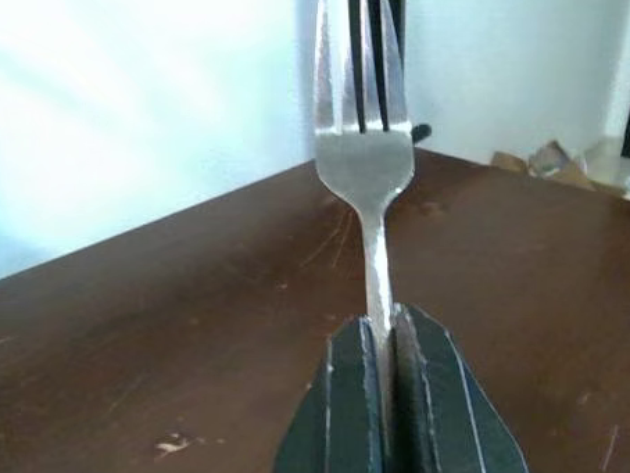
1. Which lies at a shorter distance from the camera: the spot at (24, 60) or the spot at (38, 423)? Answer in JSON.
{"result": "spot at (38, 423)"}
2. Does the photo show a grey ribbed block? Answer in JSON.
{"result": false}
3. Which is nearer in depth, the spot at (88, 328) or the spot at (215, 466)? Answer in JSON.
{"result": "spot at (215, 466)"}
